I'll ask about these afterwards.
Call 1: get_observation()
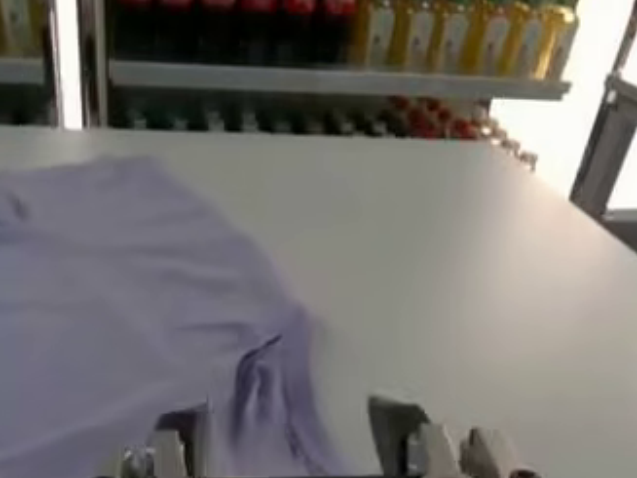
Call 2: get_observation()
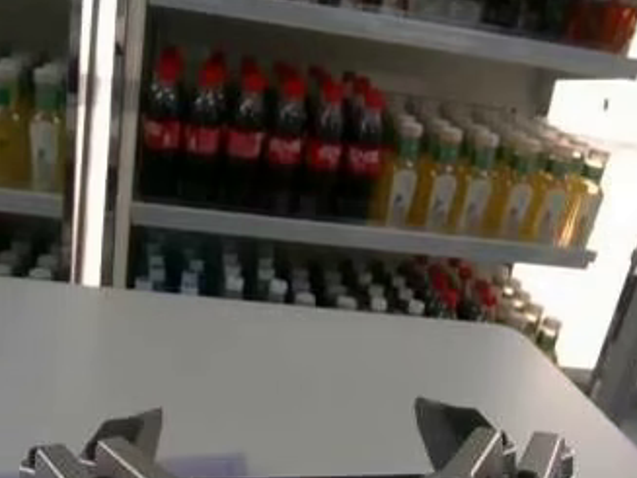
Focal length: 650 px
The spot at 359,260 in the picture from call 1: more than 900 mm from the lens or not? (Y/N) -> N
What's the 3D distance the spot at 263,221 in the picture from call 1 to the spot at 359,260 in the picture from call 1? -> The distance is about 84 mm.
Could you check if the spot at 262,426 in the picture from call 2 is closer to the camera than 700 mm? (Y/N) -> Y
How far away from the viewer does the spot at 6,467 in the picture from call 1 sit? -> Approximately 261 mm.
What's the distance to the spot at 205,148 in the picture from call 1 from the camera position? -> Roughly 613 mm from the viewpoint.
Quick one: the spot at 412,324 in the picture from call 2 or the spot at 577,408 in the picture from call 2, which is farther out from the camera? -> That would be the spot at 412,324 in the picture from call 2.
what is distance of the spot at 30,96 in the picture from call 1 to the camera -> Maybe 1287 mm.
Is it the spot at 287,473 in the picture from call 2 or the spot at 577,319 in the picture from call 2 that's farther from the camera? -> The spot at 577,319 in the picture from call 2 is the more distant one.
